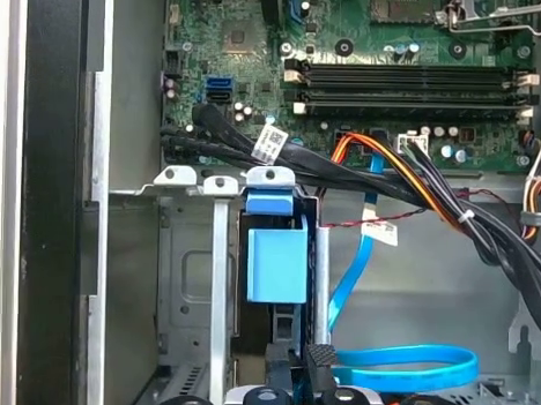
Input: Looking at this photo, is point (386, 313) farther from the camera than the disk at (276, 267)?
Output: yes
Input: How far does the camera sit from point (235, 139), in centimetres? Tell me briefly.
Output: In camera coordinates, point (235, 139) has a depth of 24 centimetres.
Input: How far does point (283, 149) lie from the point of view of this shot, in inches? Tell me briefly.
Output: The range from the camera to point (283, 149) is 9 inches.
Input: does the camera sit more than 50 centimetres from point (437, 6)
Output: no
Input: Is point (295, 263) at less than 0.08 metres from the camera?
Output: no
